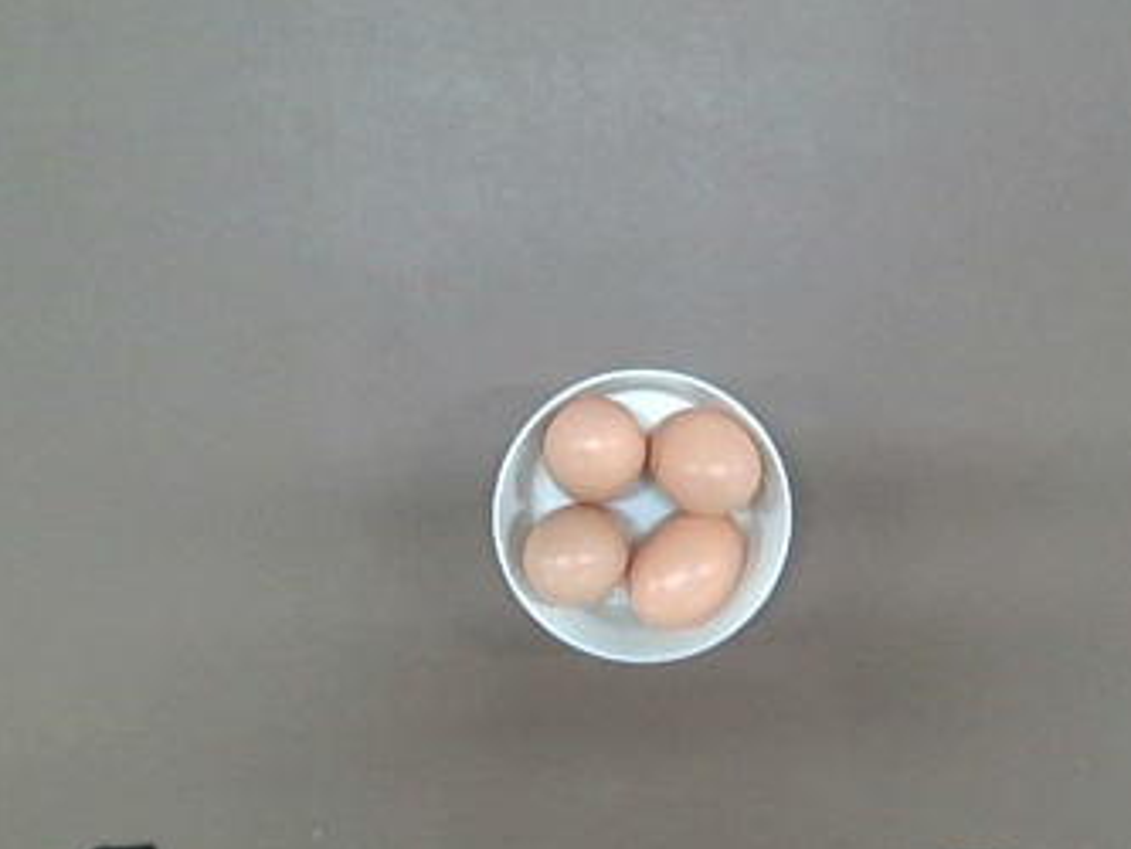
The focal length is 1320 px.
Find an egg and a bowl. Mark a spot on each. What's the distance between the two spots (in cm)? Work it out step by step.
Egg: pixel (687, 568), depth ≈ 52.6 cm
Bowl: pixel (606, 629), depth ≈ 54.1 cm
Offset across the image ≈ 4.3 cm
Depth offset = 54.1 − 52.6 = 1.5 cm
Distance = √(offset across the image² + depth offset²) = √(4.3² + 1.5²) = 4.6 cm
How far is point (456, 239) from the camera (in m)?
0.56
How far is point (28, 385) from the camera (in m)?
0.56
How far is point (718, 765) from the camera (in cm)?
58.8
